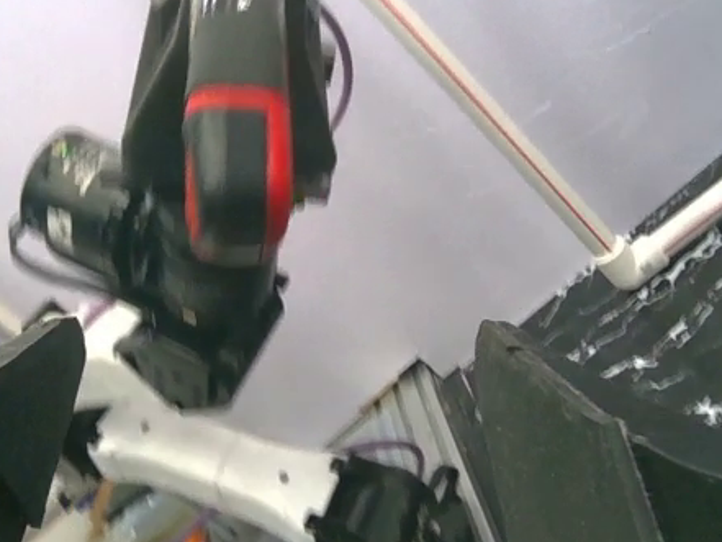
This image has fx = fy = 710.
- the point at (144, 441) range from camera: 53cm
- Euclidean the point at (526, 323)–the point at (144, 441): 41cm
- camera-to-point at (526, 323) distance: 76cm
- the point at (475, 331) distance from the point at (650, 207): 23cm
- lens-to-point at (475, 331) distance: 83cm
